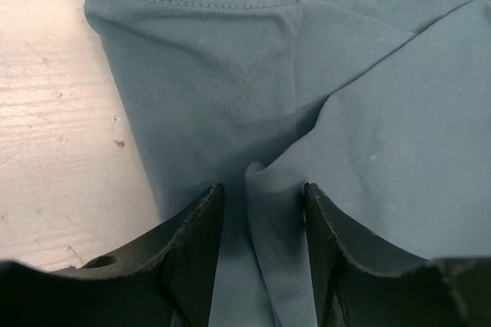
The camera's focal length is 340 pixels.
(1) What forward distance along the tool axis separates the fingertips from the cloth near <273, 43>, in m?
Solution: It's 0.044 m.
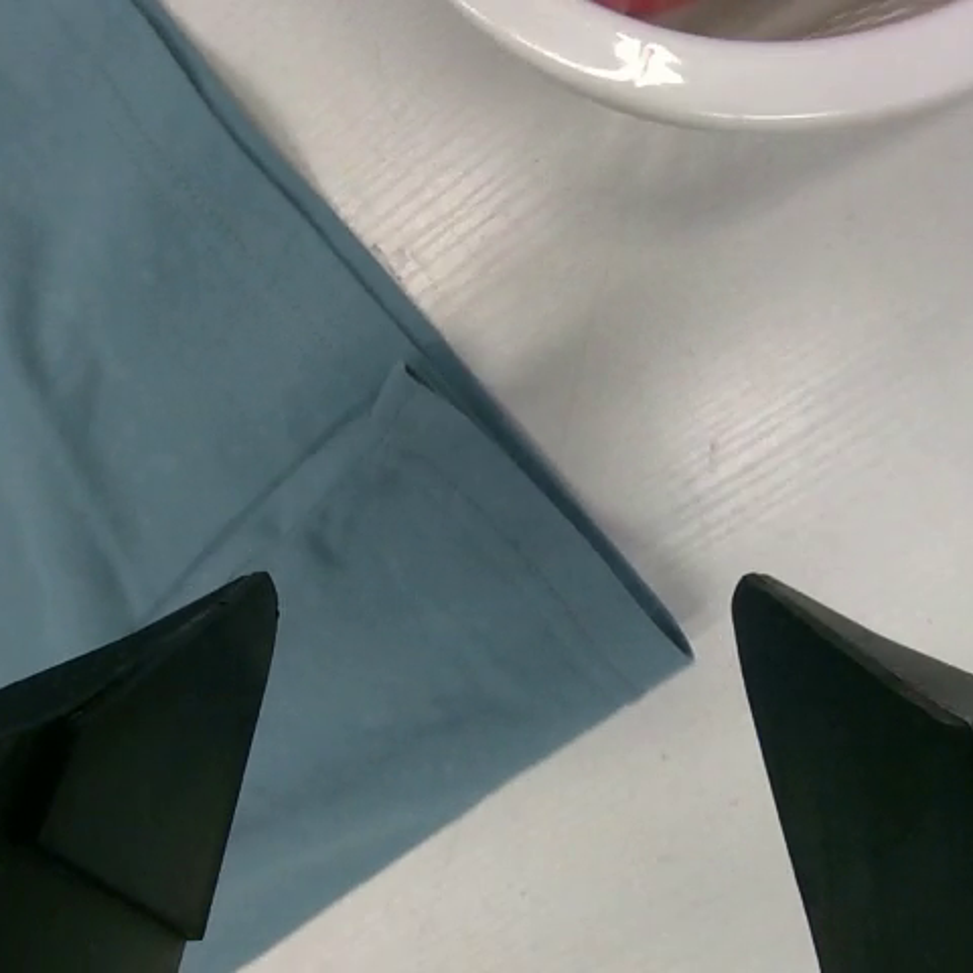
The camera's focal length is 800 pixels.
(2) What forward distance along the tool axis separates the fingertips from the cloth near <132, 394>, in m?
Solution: It's 0.077 m.
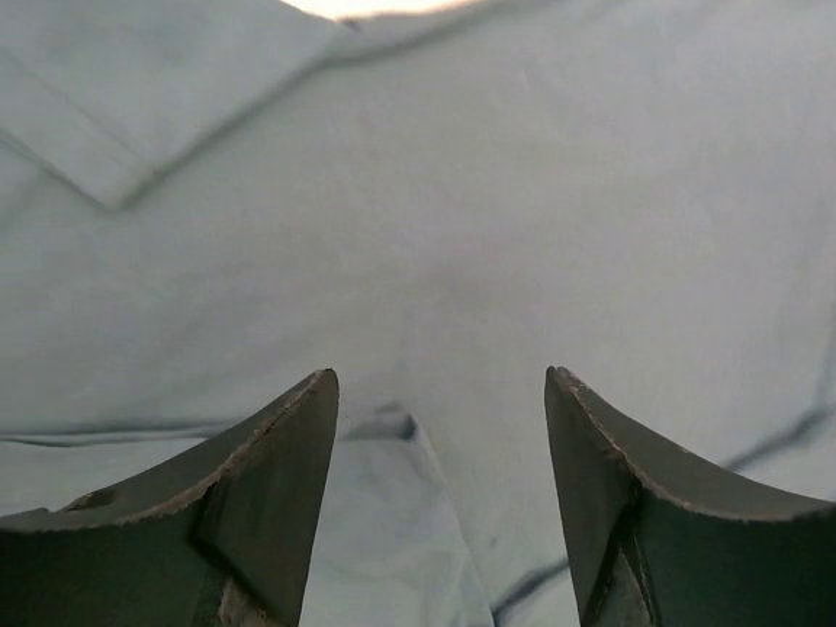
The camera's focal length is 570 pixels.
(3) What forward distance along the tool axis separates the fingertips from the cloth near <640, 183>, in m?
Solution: It's 0.174 m.
